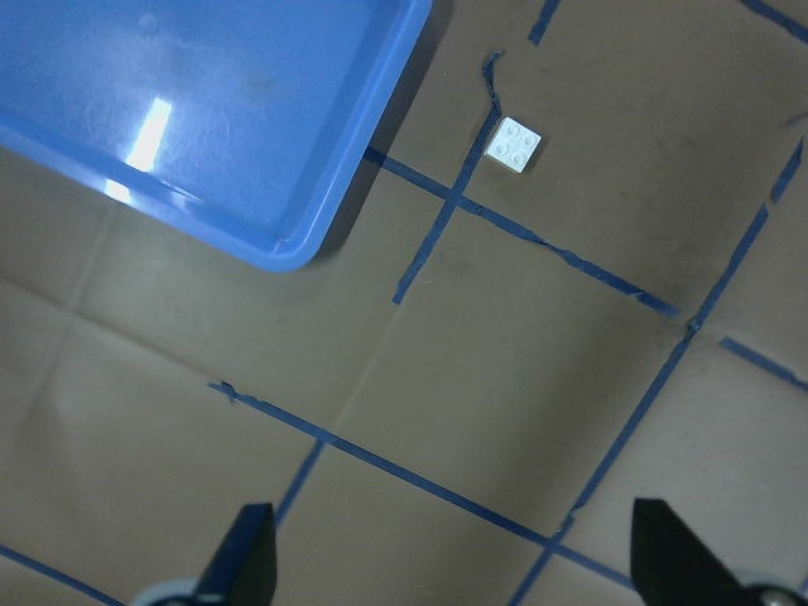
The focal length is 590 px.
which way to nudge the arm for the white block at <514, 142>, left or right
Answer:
Easy: right.
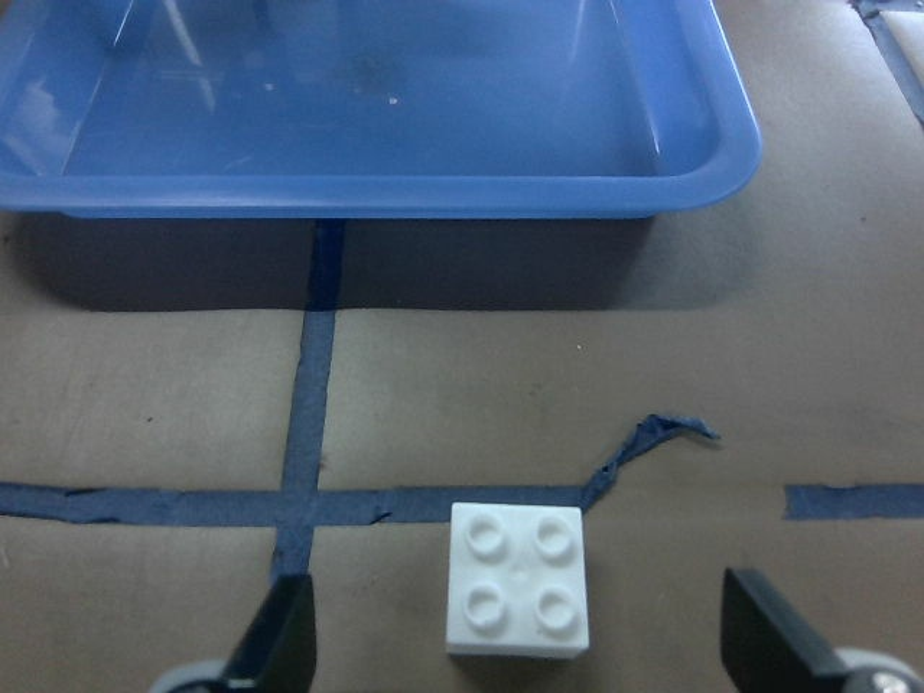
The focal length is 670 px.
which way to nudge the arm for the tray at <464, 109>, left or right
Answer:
Easy: left.
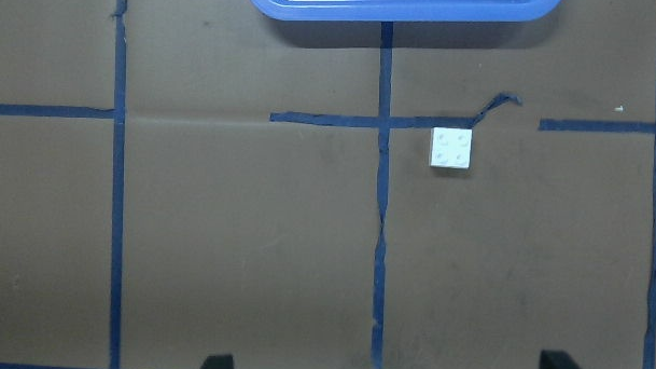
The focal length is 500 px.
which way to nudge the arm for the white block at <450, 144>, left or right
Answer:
Easy: right.
